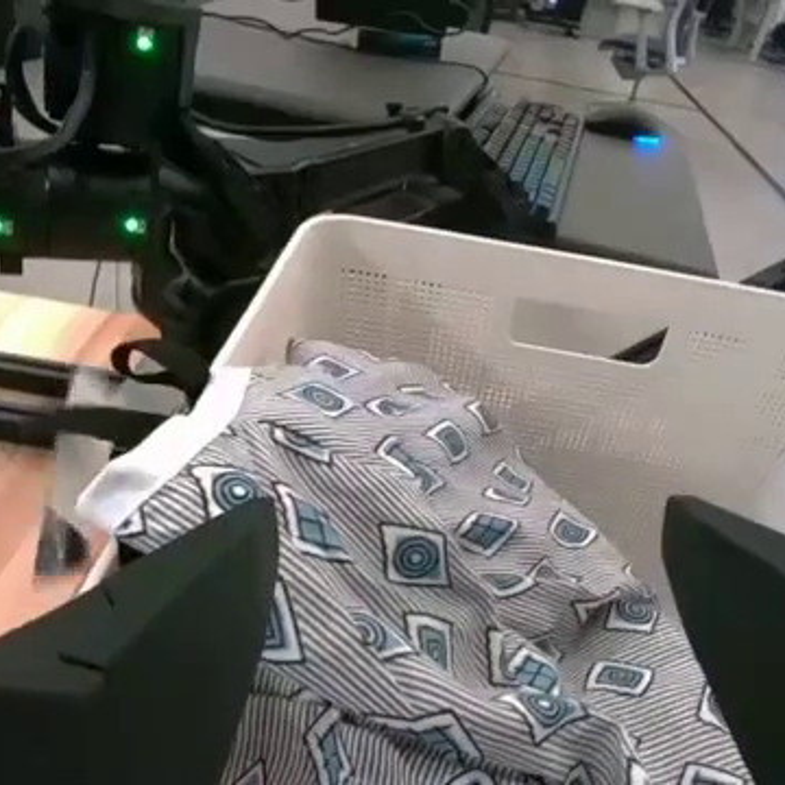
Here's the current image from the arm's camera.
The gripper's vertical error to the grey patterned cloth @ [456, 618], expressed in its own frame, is 5.5 cm down.
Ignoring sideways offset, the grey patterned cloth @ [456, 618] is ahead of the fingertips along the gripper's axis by 4.9 cm.
